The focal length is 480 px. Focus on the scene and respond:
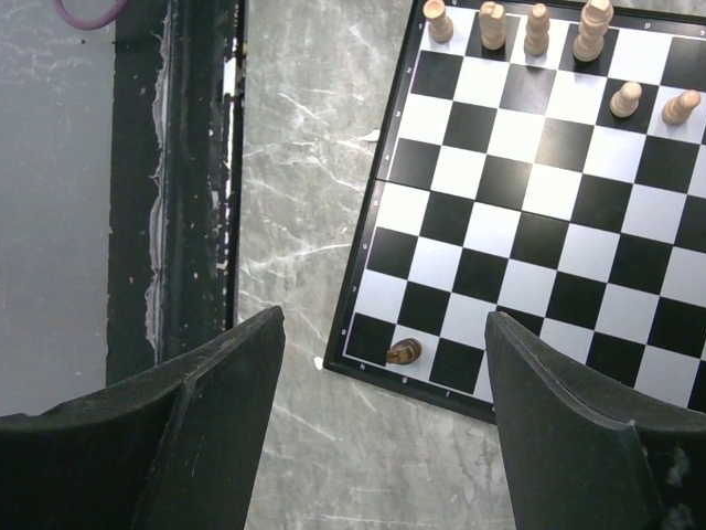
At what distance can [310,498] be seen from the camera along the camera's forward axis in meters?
0.37

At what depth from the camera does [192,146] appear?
411mm

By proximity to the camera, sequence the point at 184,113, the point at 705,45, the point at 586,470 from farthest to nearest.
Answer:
1. the point at 184,113
2. the point at 705,45
3. the point at 586,470

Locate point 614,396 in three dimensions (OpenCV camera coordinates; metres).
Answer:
(0.044, 0.022, 0.076)

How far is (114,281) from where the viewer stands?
0.43 meters

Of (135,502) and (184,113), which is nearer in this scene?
(135,502)

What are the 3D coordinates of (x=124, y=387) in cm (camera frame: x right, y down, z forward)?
(-4.2, 2.3, 9.3)

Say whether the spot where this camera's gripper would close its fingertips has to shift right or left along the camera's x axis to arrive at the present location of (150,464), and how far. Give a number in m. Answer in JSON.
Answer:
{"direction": "left", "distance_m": 0.040}

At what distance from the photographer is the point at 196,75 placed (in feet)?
1.35

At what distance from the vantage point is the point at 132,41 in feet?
1.41

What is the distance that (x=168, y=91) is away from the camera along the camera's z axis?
1.372 feet

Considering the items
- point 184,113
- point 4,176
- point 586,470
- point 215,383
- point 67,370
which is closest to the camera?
point 586,470

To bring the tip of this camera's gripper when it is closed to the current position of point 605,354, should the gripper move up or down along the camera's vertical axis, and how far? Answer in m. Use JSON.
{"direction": "down", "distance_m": 0.039}

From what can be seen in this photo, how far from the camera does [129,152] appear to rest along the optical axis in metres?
0.43

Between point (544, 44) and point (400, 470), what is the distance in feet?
1.01

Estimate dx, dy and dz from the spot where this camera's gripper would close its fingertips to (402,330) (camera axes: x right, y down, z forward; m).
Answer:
(0.026, 0.028, 0.184)

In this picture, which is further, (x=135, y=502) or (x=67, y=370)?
(x=67, y=370)

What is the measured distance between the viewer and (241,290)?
1.297 ft

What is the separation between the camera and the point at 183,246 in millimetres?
413

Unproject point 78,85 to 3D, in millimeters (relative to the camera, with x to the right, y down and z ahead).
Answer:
(-244, -161, 451)

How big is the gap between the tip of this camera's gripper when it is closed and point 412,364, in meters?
0.19

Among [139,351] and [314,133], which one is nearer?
[314,133]

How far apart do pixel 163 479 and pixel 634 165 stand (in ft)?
1.01

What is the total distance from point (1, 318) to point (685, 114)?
0.58 metres

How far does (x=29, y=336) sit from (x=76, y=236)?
104mm

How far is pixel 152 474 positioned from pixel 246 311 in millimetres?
321

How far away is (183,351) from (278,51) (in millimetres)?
257
